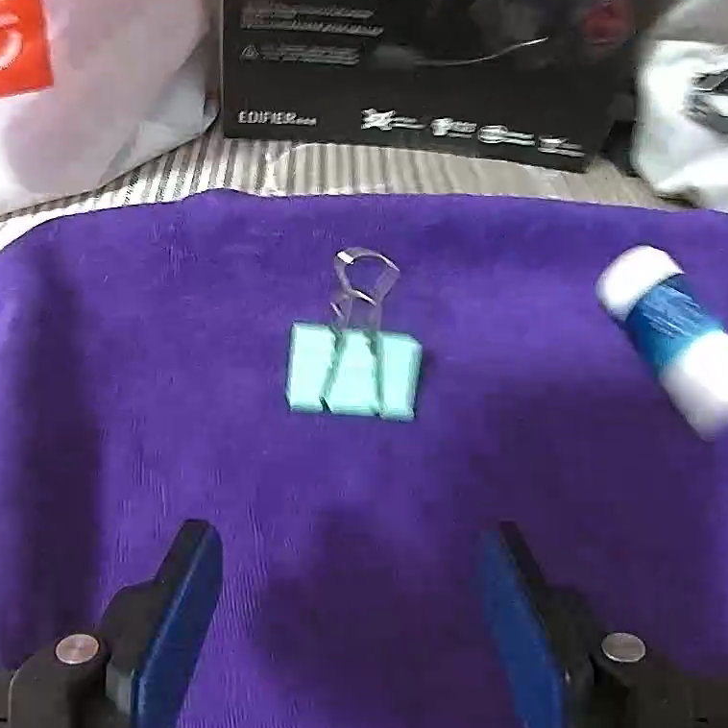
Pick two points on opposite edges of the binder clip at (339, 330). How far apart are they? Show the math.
Actual span ≈ 3.9 cm
Endpoints: (294, 326), (412, 337)
Span in pixels = √((412 − 294)² + (337 − 326)²) = 119 px
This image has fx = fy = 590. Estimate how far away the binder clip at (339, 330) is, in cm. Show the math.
Depth = focal length × actual span / span in pixels = 590 × 3.9 / 119 = 19.3 cm
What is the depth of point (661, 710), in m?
0.061
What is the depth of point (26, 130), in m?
0.194
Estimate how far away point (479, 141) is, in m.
0.295
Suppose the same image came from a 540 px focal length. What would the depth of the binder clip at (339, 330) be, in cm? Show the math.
Depth = focal length × actual span / span in pixels = 540 × 3.9 / 119 = 17.7 cm
